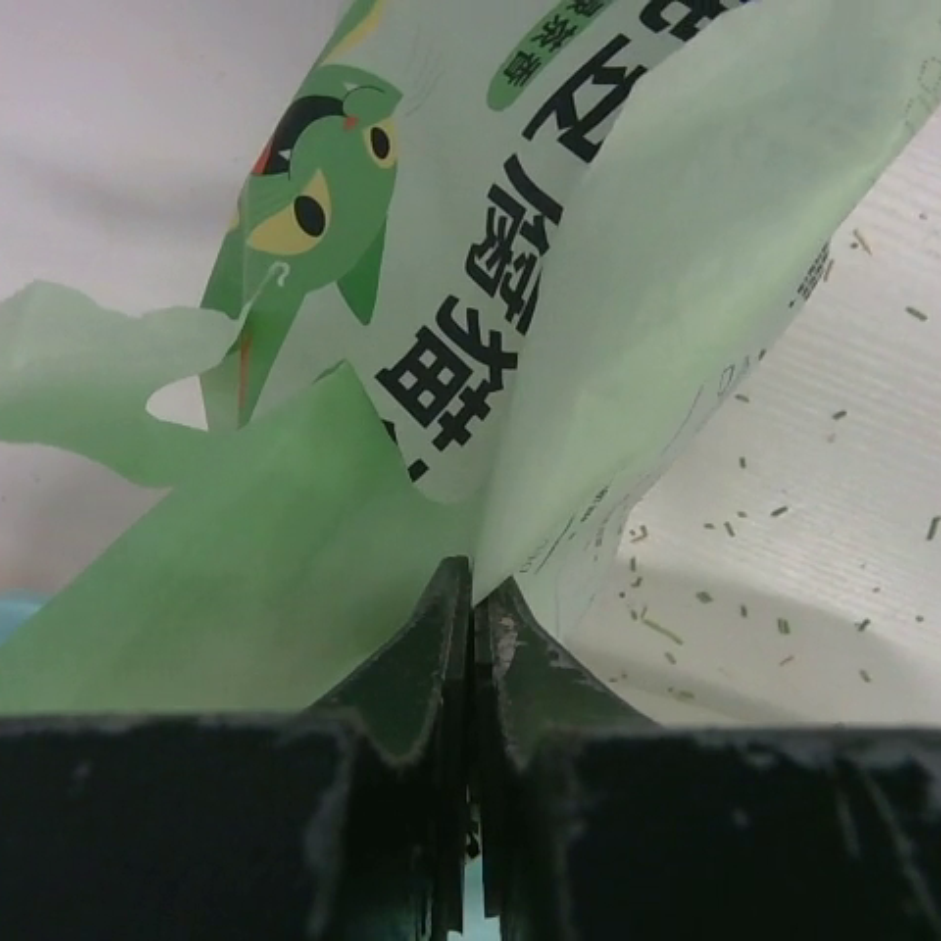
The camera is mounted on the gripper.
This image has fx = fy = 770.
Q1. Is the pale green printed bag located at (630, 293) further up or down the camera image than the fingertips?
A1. In the camera image, the pale green printed bag located at (630, 293) appears further up.

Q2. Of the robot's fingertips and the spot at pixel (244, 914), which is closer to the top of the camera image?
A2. The robot's fingertips are closer to the top edge than the spot at pixel (244, 914).

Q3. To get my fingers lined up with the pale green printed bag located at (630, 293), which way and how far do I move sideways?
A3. Roughly 2.5 cm to the right.

